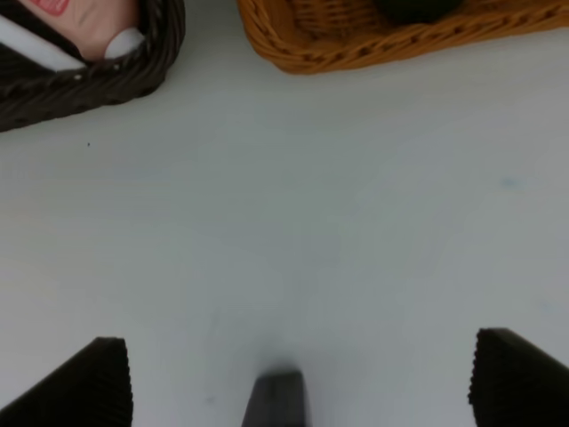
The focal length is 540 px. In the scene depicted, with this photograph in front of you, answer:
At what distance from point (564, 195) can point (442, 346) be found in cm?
12.7

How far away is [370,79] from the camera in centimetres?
36.3

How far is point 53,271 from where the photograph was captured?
36.6 cm

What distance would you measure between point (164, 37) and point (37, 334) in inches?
8.37

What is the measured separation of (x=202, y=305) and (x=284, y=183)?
99 millimetres

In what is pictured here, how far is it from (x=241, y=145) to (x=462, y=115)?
148 mm

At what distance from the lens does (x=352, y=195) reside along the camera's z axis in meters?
0.361

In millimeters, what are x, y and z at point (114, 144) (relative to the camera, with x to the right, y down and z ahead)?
(-115, -46, 367)

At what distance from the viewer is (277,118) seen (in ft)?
1.195

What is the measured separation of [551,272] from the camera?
1.168 ft

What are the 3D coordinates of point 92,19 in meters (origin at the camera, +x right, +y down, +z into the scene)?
(-0.116, -0.117, 0.331)

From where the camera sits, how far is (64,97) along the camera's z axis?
0.300 metres

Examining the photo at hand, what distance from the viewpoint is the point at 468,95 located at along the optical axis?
1.183 feet

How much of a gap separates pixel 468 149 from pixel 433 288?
9.5 cm

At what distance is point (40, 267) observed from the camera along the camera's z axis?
0.367m

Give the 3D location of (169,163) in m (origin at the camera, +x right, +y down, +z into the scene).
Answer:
(-0.077, -0.033, 0.366)

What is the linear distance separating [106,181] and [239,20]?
0.463 feet

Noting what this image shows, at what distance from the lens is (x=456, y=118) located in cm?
36.0
